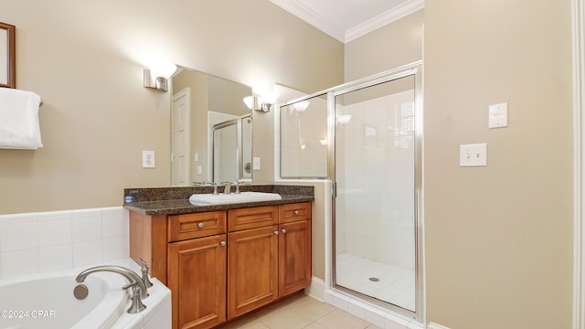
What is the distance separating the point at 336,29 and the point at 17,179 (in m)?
3.30

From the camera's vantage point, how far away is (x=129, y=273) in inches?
44.7

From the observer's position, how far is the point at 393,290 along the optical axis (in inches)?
85.0

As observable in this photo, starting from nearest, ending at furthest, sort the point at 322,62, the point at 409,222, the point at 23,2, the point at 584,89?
the point at 584,89 → the point at 23,2 → the point at 409,222 → the point at 322,62

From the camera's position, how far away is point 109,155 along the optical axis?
1.72 metres

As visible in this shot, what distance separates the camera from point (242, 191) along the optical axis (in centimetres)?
246

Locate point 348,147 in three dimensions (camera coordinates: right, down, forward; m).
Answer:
(0.56, -0.17, 2.65)

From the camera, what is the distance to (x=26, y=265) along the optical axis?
144cm

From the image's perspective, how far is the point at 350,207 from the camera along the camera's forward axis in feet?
8.73

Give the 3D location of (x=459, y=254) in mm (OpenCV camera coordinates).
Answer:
(949, 512, 1502)

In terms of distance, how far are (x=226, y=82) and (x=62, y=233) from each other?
1580 mm

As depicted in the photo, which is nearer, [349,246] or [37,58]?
[37,58]

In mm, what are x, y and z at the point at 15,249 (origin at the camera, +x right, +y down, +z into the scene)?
(-1481, 456, 1409)

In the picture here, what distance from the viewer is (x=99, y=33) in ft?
5.55

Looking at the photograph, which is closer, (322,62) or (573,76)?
(573,76)

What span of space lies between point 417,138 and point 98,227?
214cm

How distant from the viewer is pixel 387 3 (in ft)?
9.28

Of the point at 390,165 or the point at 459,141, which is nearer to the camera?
the point at 459,141

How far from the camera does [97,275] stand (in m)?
1.38

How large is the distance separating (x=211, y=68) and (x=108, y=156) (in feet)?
3.50

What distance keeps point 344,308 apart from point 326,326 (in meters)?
0.28

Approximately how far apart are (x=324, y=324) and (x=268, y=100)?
1972 millimetres

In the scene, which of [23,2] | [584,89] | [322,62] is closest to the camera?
[584,89]
